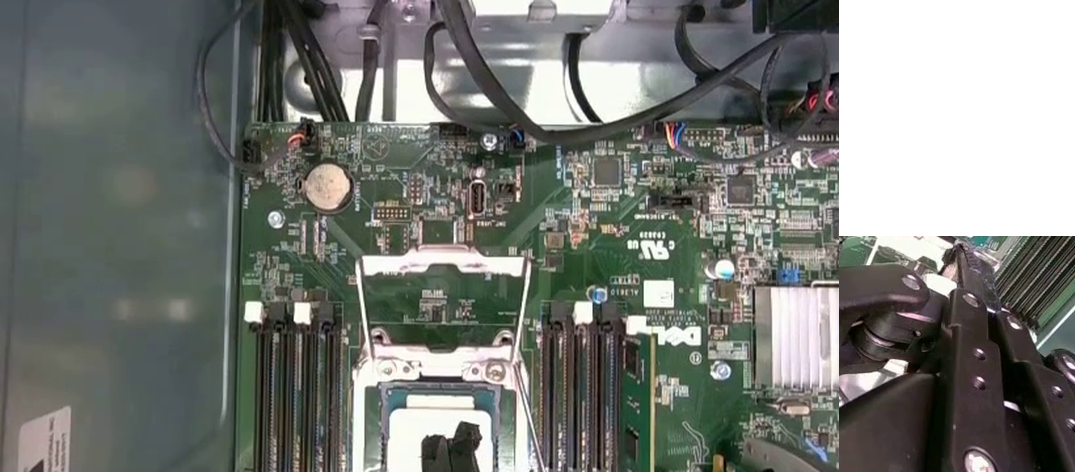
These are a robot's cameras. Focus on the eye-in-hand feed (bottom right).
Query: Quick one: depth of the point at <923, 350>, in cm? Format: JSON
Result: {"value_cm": 12.1}
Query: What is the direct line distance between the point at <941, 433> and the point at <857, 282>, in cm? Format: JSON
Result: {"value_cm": 4.8}
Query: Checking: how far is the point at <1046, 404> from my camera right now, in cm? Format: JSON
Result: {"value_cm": 9.4}
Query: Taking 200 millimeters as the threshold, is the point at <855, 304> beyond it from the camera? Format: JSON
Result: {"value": false}
